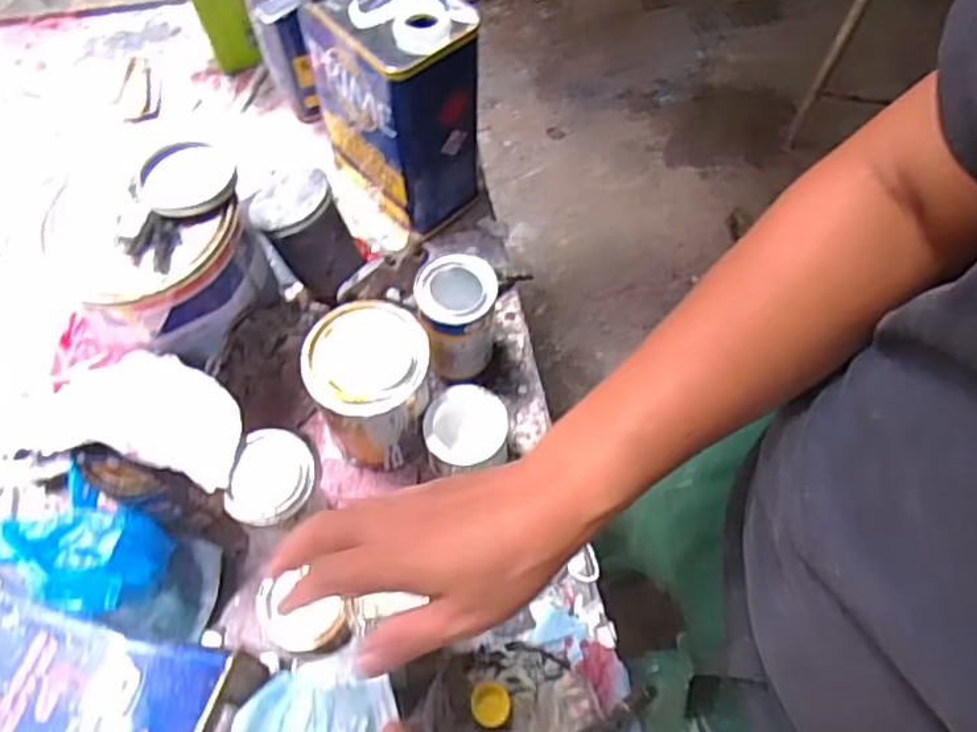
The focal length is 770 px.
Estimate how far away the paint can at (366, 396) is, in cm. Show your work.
Opposite edges: (369, 300), (369, 470)
True size: about 15.4 cm
Size in pixels = 470 - 300 = 170 px
Depth = focal length * true size / size in pixels = 770 * 15.4 / 170 = 69.8 cm
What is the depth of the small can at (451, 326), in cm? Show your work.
Opposite edges: (456, 253), (456, 383)
True size: about 12.3 cm
Size in pixels = 383 - 253 = 130 px
Depth = focal length * true size / size in pixels = 770 * 12.3 / 130 = 72.9 cm
